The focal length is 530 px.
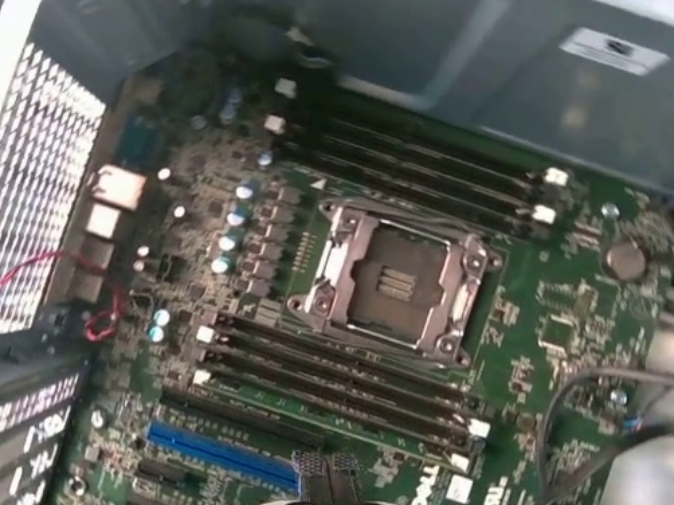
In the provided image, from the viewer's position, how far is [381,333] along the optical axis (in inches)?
11.25

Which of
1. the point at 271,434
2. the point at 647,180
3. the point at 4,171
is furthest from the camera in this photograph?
the point at 647,180

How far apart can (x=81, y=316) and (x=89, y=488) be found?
0.311 ft

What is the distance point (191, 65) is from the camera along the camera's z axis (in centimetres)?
29.0

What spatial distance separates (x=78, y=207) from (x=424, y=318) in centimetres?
18.6

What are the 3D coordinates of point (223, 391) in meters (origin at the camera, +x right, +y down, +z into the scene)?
(-0.061, 0.075, 0.279)

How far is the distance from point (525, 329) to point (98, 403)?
0.776 feet

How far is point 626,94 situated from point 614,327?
5.42 inches

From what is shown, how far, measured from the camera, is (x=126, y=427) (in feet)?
0.910

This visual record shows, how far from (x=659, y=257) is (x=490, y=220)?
0.097 m

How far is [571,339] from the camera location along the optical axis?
11.59 inches

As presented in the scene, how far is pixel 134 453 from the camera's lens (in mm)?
277

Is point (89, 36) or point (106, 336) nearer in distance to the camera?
point (89, 36)

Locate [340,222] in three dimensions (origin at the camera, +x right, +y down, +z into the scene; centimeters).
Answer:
(0.1, -1.6, 28.4)

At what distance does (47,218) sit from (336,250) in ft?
0.462

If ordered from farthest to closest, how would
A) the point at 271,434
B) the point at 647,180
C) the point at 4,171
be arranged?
the point at 647,180, the point at 271,434, the point at 4,171

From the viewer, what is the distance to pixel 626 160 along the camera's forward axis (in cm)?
27.5

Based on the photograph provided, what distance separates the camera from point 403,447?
0.284 m

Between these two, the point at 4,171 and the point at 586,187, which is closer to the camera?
the point at 4,171

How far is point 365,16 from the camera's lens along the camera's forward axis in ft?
0.715

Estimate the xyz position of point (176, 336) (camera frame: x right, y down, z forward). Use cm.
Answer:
(-8.7, 4.6, 28.1)

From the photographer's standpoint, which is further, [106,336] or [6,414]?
[106,336]

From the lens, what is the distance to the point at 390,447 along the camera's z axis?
285 millimetres
